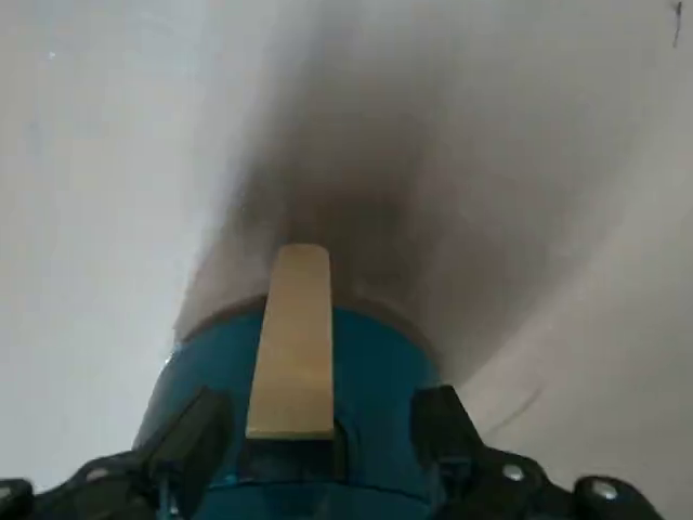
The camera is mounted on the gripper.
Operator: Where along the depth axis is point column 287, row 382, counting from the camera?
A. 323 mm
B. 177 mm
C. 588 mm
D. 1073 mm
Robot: B
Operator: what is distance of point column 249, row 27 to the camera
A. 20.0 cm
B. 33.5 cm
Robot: A
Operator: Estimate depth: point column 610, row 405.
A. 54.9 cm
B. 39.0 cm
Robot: B
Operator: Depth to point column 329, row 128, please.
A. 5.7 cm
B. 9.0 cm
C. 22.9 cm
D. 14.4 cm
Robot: C
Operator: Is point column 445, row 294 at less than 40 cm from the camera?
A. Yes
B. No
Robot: A
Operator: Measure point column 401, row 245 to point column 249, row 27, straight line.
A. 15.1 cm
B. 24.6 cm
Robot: A
